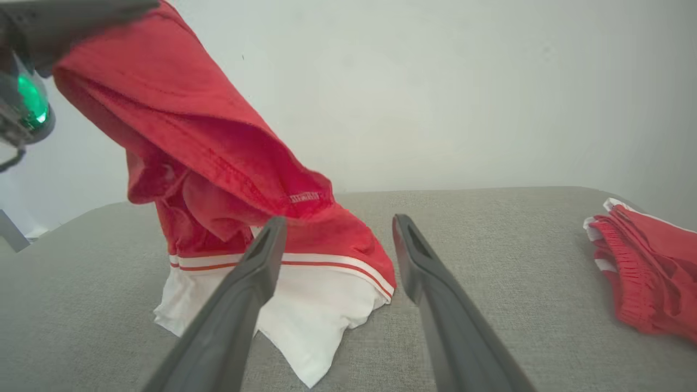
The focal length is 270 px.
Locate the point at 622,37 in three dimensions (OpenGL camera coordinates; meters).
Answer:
(0.464, 0.303, -0.414)

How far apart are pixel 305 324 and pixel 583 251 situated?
12.16 inches

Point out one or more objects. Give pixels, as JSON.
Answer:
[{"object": "garment", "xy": [218, 158]}]

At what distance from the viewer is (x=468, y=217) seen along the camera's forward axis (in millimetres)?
363

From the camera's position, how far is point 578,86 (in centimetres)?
46.3

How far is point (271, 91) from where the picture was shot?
55.0cm

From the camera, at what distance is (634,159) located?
0.51m

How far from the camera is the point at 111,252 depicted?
375mm

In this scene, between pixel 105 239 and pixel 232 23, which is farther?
pixel 232 23

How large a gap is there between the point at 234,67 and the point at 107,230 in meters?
0.39

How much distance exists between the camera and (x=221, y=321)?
6.5cm

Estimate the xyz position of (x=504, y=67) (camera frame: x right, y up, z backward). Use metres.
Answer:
(0.282, 0.268, -0.468)

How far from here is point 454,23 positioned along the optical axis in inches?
17.64

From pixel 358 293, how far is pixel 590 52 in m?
0.58

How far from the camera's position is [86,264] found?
359 mm

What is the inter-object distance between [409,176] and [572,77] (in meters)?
0.34

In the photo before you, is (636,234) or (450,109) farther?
(450,109)

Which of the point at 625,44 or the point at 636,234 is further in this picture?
the point at 625,44
